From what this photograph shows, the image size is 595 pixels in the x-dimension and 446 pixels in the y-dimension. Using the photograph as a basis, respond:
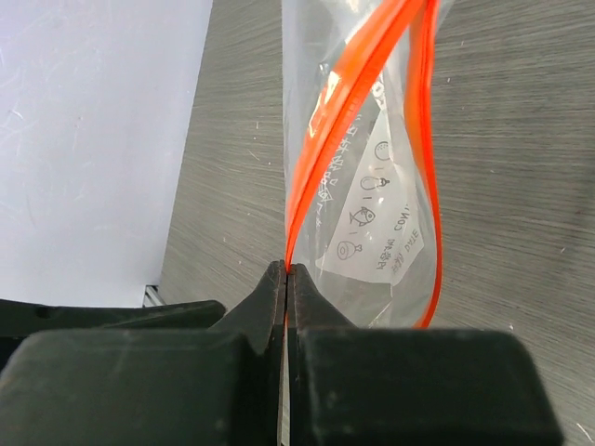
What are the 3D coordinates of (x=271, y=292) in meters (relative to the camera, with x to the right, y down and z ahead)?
(-0.006, 0.019, 0.108)

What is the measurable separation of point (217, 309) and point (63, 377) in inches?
6.56

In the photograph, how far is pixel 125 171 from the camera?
2.228 feet

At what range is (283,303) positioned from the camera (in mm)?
100

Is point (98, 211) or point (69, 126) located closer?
point (69, 126)

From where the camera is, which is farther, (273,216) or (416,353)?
(273,216)

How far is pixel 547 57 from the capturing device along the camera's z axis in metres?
0.227

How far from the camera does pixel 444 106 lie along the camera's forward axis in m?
0.278

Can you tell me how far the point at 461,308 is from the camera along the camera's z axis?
25.3cm

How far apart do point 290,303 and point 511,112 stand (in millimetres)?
224

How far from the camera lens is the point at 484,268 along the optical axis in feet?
0.799

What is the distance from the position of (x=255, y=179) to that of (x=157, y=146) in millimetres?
320

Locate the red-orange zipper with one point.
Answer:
(344, 121)

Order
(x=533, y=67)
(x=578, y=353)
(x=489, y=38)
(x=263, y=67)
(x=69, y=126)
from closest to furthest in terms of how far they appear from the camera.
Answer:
(x=578, y=353) < (x=533, y=67) < (x=489, y=38) < (x=263, y=67) < (x=69, y=126)

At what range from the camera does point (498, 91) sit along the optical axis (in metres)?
0.247

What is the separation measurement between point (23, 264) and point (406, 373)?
2.481 ft

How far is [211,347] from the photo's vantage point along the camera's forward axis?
0.033 meters

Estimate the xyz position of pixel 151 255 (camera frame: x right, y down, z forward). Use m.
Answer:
(-0.290, 0.057, 0.748)
